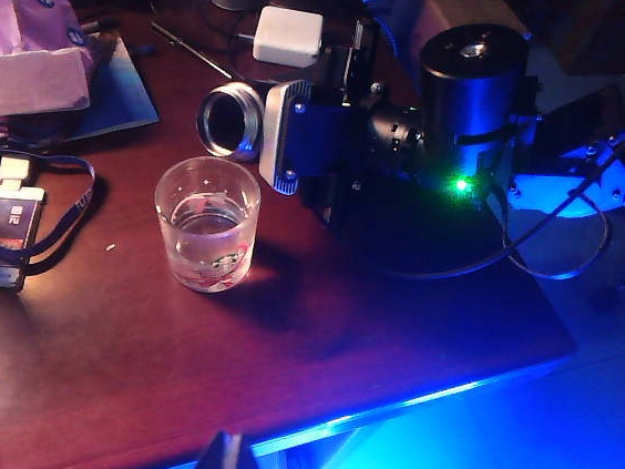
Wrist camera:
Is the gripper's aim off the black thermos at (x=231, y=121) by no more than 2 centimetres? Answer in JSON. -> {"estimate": false}
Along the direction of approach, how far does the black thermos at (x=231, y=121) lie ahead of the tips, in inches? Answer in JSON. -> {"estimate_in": 11.5}
